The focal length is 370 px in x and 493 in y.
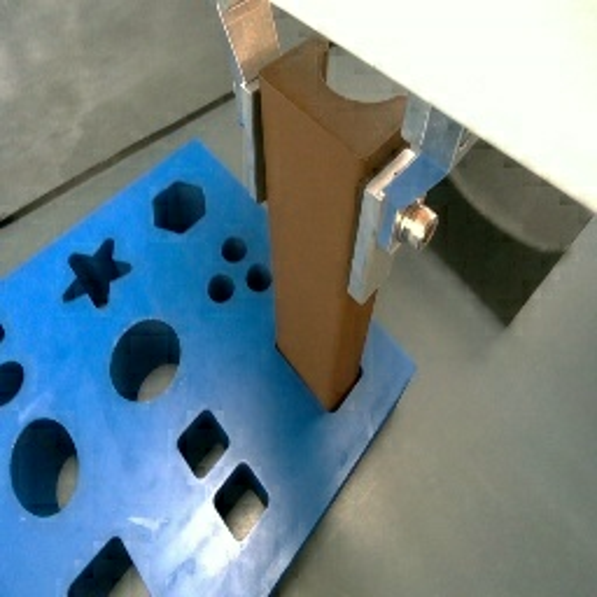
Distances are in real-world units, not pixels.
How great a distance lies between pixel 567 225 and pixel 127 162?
1.368ft

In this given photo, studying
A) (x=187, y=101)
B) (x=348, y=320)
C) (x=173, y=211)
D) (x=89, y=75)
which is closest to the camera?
(x=348, y=320)

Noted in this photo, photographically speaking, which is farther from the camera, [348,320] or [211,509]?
[211,509]

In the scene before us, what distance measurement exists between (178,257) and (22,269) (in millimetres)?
107

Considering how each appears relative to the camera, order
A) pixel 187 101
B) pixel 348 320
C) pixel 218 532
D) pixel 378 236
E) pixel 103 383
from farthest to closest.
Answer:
pixel 187 101
pixel 103 383
pixel 218 532
pixel 348 320
pixel 378 236

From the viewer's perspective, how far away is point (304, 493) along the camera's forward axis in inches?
7.63

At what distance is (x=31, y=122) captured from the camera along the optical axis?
330 millimetres

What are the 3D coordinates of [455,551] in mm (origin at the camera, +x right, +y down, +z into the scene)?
(104, 119, 228)

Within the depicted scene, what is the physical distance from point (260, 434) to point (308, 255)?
9.4cm

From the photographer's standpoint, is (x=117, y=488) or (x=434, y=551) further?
(x=434, y=551)

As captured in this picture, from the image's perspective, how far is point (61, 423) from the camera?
206mm

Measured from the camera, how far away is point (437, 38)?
0.242 feet

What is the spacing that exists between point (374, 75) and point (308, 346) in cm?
35.8

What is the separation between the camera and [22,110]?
12.86 inches

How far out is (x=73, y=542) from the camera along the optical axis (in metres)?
0.181

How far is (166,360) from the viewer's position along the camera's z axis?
27.2 cm

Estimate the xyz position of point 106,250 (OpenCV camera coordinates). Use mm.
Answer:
(-136, -28, 266)

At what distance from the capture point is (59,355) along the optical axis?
0.223 m

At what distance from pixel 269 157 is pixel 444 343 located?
0.211 m

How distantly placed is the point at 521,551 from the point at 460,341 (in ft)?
0.376

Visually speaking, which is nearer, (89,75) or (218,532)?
(218,532)

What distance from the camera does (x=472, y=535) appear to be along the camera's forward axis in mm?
233

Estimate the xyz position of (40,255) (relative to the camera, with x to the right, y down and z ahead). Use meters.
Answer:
(-0.177, -0.024, 0.255)
